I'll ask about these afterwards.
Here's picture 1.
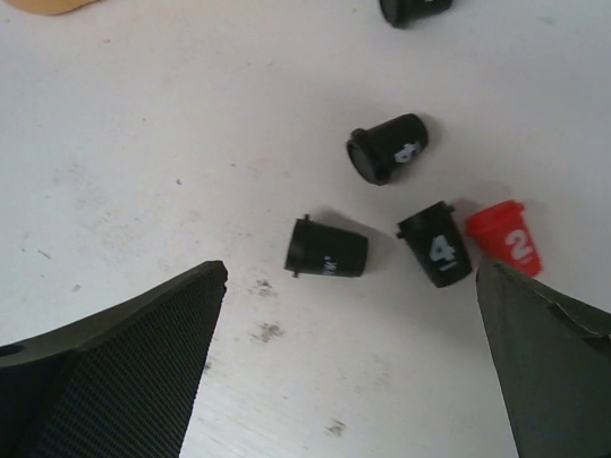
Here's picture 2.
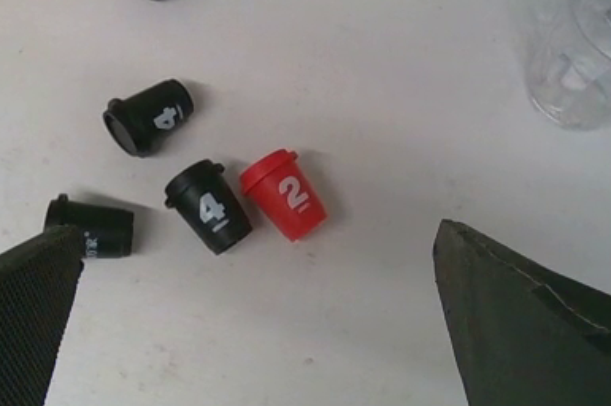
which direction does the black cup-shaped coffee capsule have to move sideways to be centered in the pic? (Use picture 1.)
left
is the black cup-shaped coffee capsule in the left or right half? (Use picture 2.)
left
